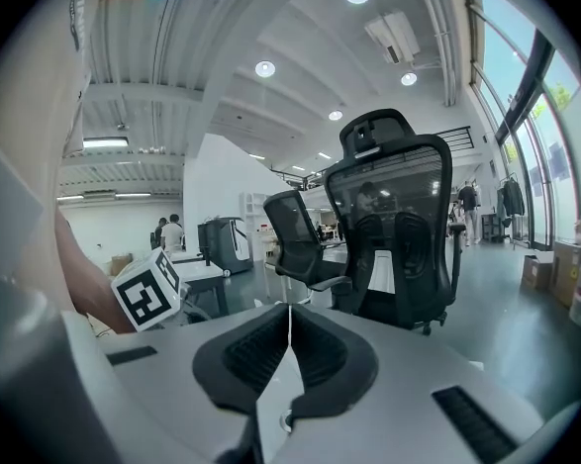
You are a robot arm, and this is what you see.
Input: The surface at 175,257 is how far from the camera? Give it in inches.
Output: about 80.5 inches
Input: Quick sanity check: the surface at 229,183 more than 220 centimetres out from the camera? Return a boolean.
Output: true
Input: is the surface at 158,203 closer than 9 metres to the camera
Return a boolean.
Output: true
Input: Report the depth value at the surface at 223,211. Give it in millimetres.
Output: about 3283 millimetres
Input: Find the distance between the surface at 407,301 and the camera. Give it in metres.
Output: about 0.424 metres
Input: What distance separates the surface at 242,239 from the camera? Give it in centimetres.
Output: about 275.6 centimetres
